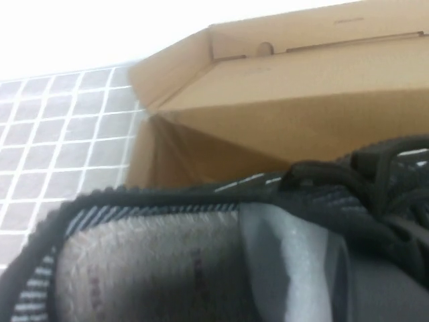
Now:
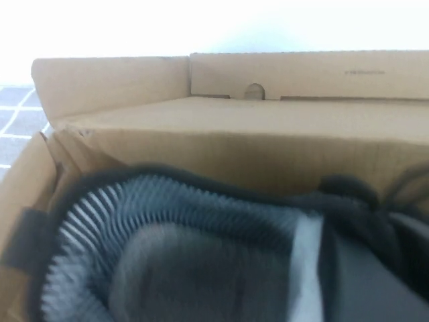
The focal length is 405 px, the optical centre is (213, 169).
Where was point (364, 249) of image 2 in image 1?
on the gripper
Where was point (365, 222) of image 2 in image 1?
on the gripper
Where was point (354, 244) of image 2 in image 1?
on the gripper
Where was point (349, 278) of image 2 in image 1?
on the gripper
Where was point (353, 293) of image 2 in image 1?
on the gripper
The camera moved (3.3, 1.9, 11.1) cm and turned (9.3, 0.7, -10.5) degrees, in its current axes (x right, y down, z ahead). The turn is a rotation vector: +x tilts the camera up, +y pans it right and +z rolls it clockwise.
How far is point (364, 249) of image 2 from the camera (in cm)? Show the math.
In image 1: it moves with the camera, so can't triangulate
Depth by eye ≈ 9.4 cm
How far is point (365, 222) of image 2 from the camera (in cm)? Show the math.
In image 1: it moves with the camera, so can't triangulate
Depth by eye ≈ 11.2 cm
